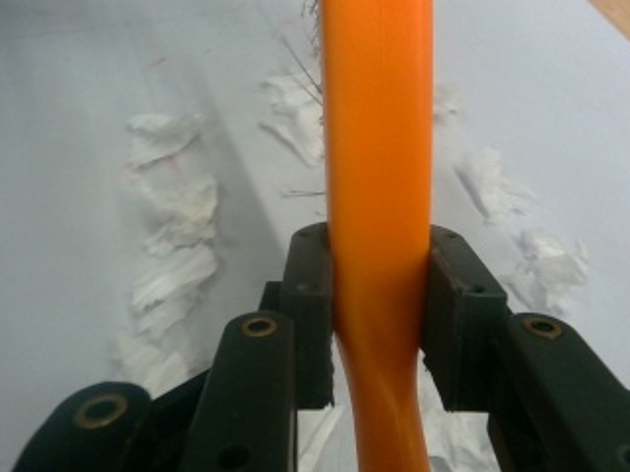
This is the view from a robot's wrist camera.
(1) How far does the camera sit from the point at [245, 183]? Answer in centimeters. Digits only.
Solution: 23.7
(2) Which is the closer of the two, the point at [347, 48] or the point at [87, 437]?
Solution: point at [87, 437]
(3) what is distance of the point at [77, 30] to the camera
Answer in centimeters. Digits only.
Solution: 27.7
